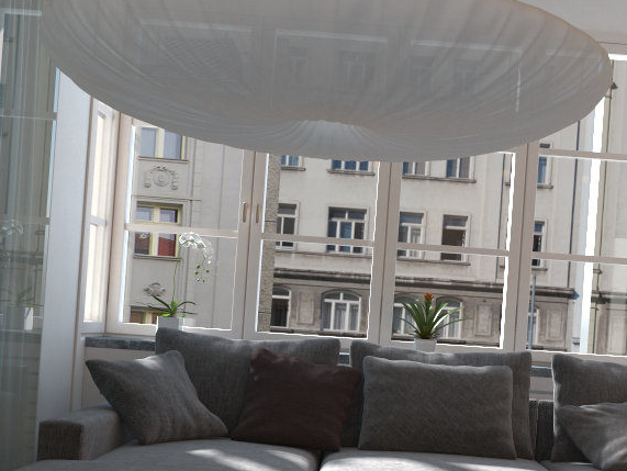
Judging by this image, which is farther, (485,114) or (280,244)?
(280,244)

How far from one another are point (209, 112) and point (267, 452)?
171 centimetres

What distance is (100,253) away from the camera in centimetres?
1994

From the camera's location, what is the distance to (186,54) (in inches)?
83.8

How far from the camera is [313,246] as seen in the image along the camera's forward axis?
61840 millimetres

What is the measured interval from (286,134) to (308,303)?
58.9m

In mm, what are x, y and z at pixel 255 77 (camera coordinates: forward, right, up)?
(2167, -124, 341)

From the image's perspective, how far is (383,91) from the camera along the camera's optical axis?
7.09 ft

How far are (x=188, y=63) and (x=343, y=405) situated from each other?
221 cm

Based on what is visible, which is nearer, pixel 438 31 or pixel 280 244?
pixel 438 31

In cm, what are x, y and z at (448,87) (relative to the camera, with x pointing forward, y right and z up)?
(214, 30, 32)

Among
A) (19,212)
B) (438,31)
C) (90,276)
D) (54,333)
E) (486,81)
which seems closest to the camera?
(438,31)

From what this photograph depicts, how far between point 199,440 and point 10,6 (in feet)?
5.77

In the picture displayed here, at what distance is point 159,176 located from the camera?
6359 cm

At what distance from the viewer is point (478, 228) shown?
192 feet

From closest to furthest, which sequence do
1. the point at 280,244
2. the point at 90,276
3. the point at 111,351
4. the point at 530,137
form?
the point at 530,137, the point at 111,351, the point at 90,276, the point at 280,244

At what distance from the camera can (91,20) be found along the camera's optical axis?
2.17m

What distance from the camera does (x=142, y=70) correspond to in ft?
7.40

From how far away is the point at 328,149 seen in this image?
2825 mm

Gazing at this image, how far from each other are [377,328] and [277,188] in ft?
187

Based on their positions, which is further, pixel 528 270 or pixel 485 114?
pixel 528 270

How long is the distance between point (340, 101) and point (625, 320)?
2094 inches

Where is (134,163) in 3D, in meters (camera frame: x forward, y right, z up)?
(63.96, -11.40, 4.56)
